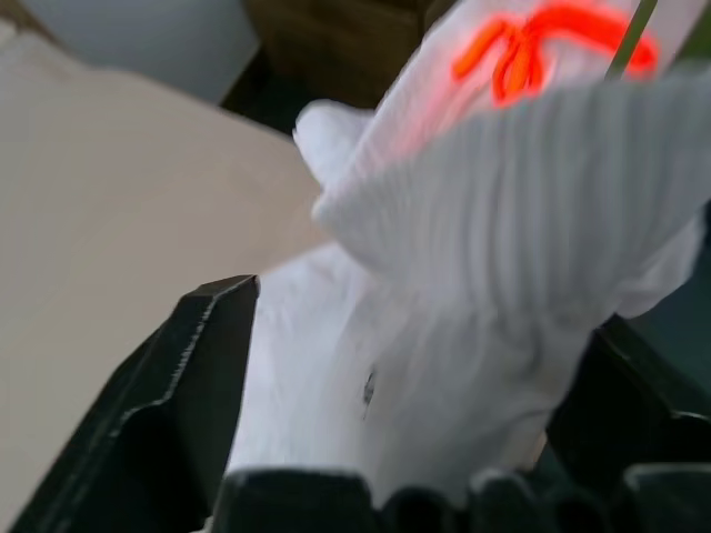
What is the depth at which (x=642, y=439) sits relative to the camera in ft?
0.215

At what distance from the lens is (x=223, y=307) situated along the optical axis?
7.9 centimetres

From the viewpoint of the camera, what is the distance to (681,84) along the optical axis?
7.3 cm

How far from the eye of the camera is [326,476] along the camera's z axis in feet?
0.176

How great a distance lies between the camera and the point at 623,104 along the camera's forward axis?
7.1 centimetres

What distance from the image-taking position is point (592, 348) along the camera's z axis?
6.9cm

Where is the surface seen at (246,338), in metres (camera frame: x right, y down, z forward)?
(-0.022, 0.015, 0.091)

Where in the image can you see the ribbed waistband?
(523, 178)

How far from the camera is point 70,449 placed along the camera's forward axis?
0.057 m

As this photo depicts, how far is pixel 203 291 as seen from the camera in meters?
0.085
